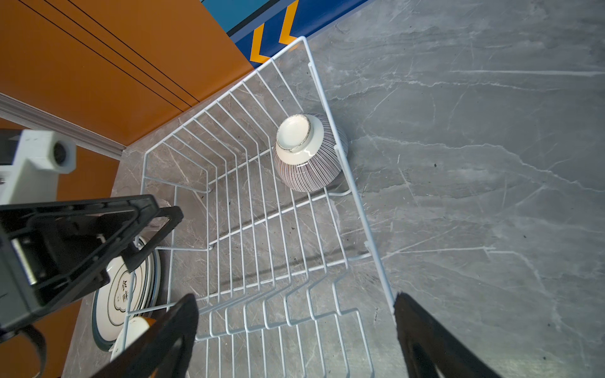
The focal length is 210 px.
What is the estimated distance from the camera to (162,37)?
45.5 cm

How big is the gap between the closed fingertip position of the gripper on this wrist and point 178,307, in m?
0.046

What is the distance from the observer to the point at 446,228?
23.1 cm

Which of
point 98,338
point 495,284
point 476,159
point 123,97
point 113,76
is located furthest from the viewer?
point 123,97

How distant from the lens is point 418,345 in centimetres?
7.7

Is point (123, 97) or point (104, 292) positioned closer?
point (104, 292)

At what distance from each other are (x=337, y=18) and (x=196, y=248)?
52.1cm

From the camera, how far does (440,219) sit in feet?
0.776

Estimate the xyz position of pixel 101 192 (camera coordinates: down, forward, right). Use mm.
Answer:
(30, 712, -649)

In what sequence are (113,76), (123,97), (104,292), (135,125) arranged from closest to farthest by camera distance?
(104,292), (113,76), (123,97), (135,125)

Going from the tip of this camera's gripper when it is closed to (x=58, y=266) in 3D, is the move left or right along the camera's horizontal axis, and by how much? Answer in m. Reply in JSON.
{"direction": "left", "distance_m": 0.148}

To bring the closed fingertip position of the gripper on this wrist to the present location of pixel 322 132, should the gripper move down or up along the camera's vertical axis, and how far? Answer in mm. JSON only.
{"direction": "up", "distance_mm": 110}

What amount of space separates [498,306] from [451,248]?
0.182ft

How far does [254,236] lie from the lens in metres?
0.346

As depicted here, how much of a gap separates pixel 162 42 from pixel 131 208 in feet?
1.536

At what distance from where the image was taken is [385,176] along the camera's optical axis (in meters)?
0.279

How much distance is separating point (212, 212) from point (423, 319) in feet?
1.326

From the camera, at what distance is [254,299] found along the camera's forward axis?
1.016 ft

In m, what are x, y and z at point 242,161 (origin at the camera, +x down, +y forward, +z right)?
(-0.041, 0.422, -0.106)

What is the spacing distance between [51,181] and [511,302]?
16.77 inches

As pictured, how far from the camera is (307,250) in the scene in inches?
11.85

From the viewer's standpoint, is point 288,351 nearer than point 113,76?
Yes

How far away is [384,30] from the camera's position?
1.153 ft

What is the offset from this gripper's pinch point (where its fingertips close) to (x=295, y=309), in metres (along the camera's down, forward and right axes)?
(0.108, 0.190, 0.001)

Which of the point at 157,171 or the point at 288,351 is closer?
the point at 288,351

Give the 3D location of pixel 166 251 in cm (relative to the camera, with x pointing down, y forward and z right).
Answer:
(13.7, 45.5, -27.6)

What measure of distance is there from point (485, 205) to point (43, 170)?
0.419m
